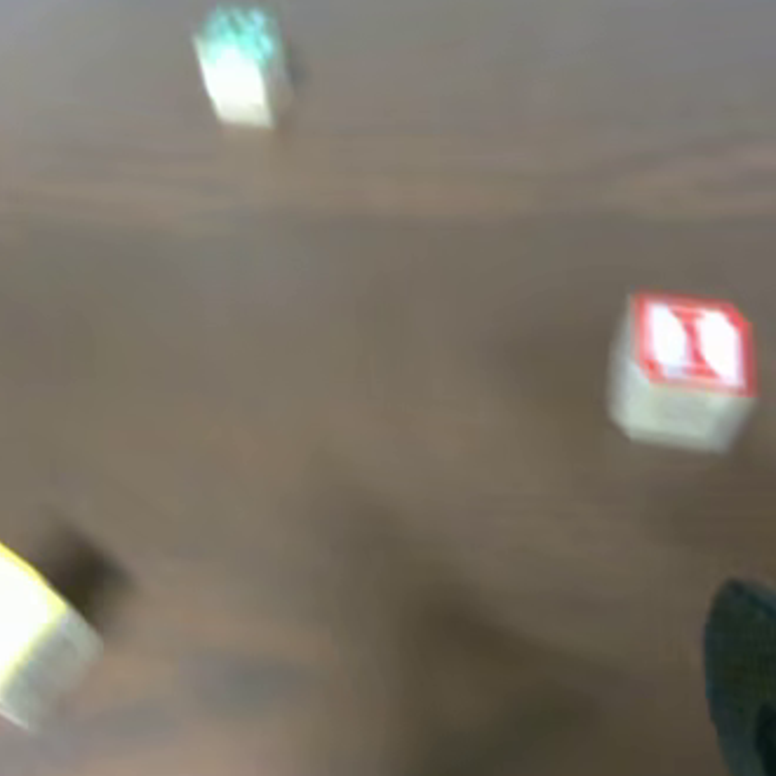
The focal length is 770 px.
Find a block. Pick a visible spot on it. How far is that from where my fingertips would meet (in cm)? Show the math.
Where the fingertips would meet: at (320, 646), depth ~ 9.5 cm
Block: at (683, 396), depth ~ 21.7 cm
Forward = object depth - fingertip depth = 21.7 - 9.5 = 12.2 cm
Right of the fingertips ~ 10.3 cm
Down from the fingertips ~ -2.6 cm
Total distance = sqrt(forward**2 + right**2 + down**2) = sqrt(12.2**2 + 10.3**2 + (-2.6)**2) = 16.2 cm
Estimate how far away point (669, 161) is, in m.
0.317
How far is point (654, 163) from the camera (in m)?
0.317
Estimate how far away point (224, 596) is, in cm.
22.2
